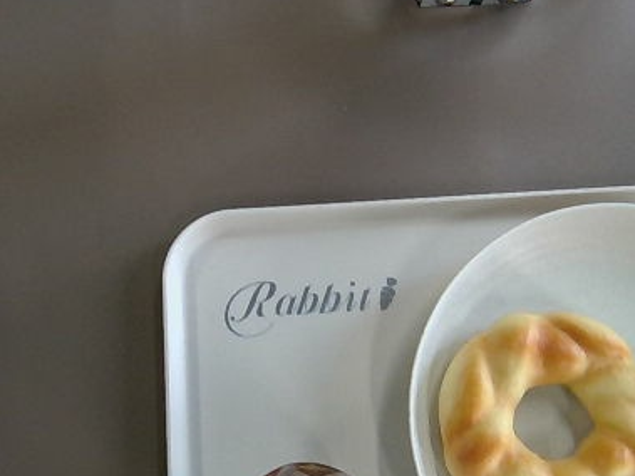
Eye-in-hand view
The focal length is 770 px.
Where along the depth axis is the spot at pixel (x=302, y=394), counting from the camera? 37.7 cm
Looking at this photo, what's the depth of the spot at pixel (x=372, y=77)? 42.0 cm
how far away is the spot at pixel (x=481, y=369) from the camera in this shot 35.5 cm
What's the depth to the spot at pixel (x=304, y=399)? 37.6 cm
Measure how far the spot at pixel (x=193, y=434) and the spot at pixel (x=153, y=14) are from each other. 22.6 cm
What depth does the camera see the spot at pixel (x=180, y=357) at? 37.6 cm
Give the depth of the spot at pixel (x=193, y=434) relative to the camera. 36.9 cm
